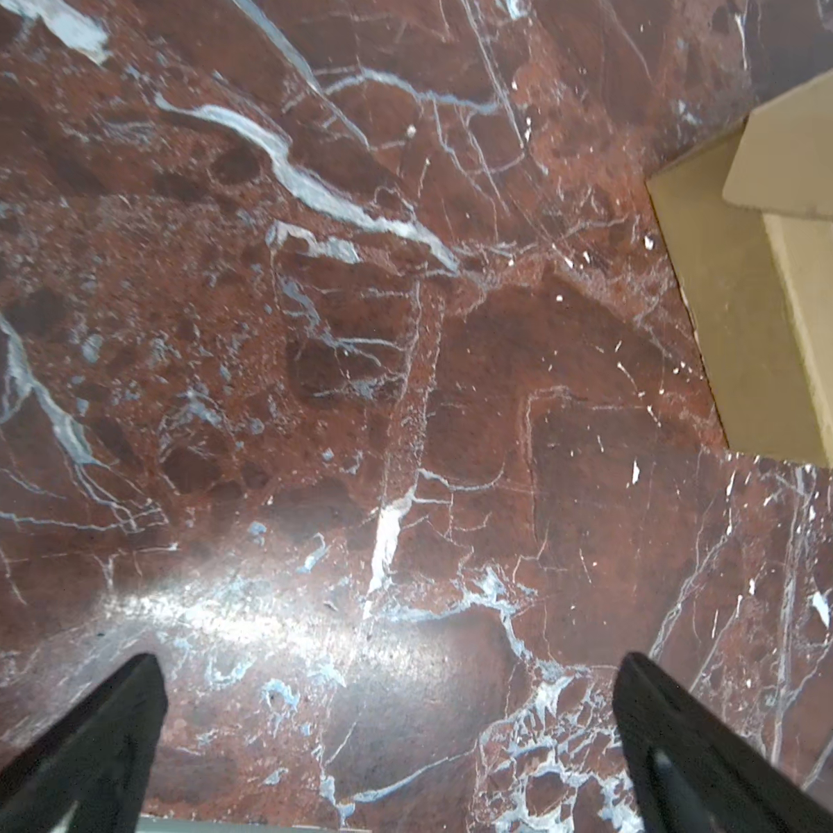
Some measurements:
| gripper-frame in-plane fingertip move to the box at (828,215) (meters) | right: 0.170; up: 0.071 |
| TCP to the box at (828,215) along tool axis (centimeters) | 12.8 |
